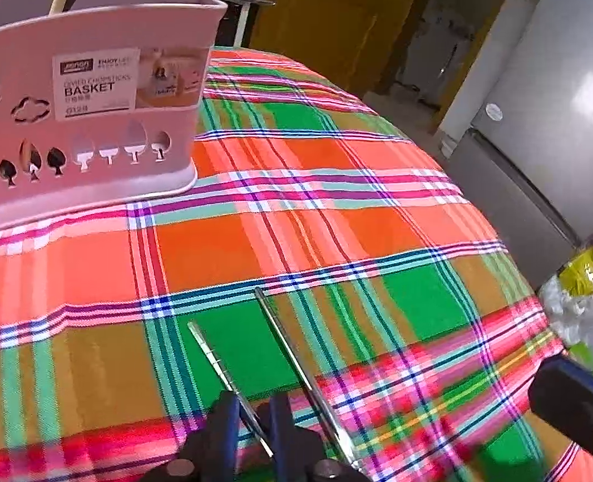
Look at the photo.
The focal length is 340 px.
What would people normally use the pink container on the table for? It is normally used for holding chopsticks and other cutlery.
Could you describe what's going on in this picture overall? A table is covered with a brightly coloured plaid cloth in orange, green, pink and blue, with a pink plastic container at the upper left. Two slim metallic items lie on the cloth near the dark gripper at the bottom of the view. Behind the table there is a grey appliance-like surface and a doorway.
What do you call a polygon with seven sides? A heptagon
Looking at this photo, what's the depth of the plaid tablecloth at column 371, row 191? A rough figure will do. about 24 centimeters
